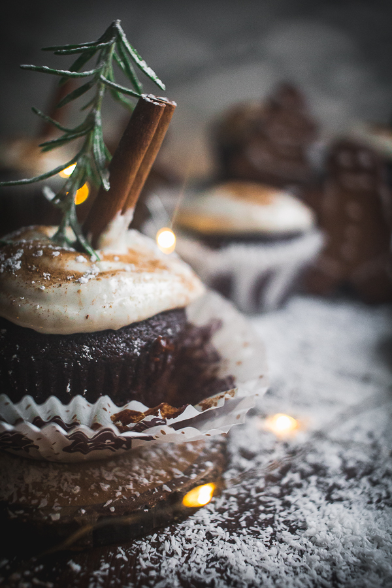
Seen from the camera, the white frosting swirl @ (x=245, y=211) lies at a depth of 16.7 cm.
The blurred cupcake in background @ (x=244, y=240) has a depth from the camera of 16.7 cm.
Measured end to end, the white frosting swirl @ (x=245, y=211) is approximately 5.5 cm.
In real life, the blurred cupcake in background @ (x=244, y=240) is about 7.0 cm long.
